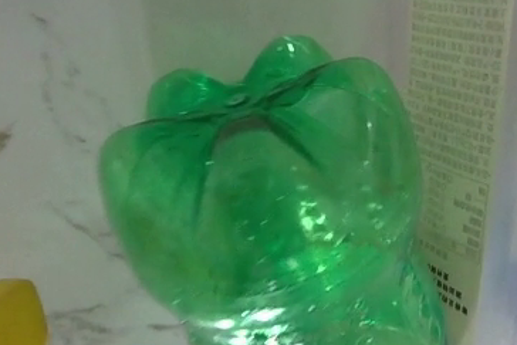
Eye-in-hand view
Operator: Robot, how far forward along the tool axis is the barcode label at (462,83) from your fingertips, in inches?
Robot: About 2.3 in.
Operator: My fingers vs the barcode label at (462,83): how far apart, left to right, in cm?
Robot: Something like 4.1 cm right.
